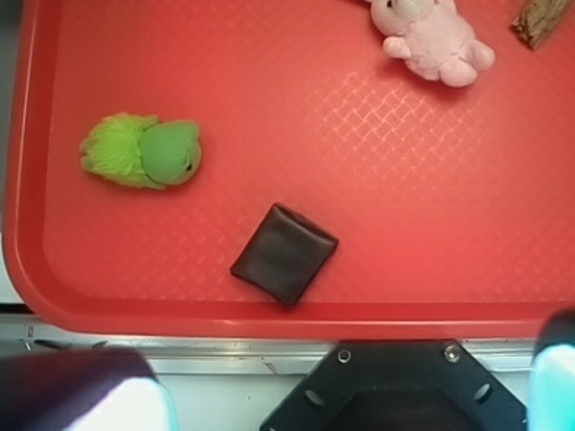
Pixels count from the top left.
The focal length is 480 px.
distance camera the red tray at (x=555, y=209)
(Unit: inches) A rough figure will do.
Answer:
12 in
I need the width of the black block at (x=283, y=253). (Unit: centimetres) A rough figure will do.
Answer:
4 cm
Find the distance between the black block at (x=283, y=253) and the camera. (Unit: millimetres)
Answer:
266 mm
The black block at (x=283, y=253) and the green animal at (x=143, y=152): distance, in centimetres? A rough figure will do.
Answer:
10 cm
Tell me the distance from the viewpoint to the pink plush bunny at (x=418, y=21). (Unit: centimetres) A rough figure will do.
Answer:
28 cm
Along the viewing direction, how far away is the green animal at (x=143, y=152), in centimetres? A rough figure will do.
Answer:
27 cm
